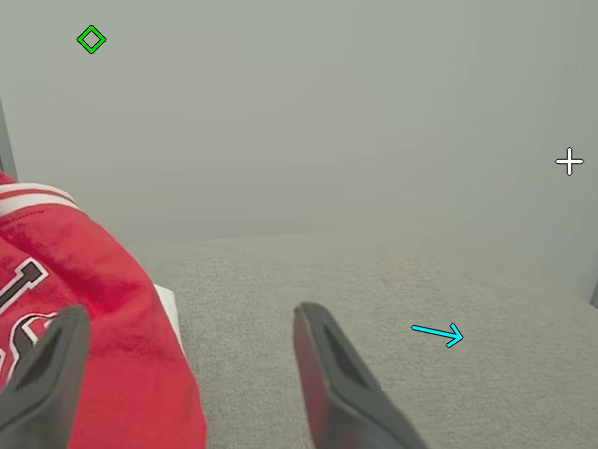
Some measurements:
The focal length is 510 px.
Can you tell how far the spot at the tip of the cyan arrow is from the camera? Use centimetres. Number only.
35
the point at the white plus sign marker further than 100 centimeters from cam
No.
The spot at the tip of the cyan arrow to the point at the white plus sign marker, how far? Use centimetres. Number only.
60
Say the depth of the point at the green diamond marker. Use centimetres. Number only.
64
